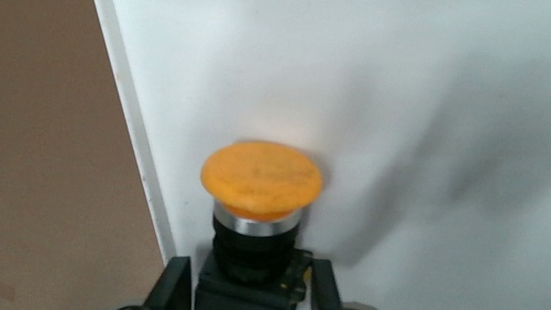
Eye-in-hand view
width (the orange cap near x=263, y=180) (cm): 4
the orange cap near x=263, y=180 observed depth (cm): 13
